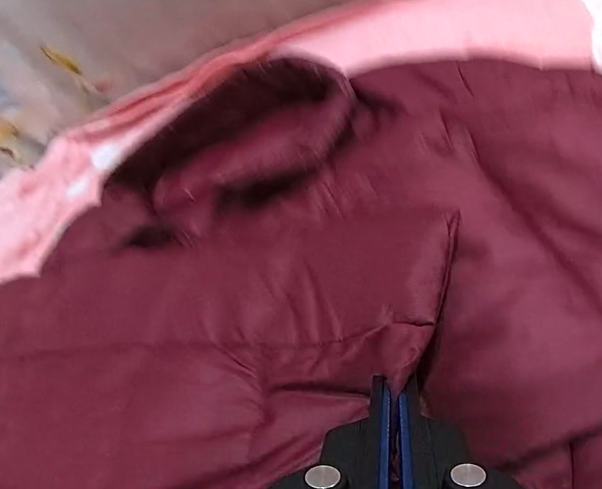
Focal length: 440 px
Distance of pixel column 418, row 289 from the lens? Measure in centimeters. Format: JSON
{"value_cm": 12.8}

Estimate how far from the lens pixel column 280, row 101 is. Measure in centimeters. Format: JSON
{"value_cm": 31.0}

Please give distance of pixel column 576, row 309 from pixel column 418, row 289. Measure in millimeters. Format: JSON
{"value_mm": 50}

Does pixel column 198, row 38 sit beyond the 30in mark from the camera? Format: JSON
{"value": false}

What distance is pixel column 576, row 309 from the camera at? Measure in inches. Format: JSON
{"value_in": 4.3}

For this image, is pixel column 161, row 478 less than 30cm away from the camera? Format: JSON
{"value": true}

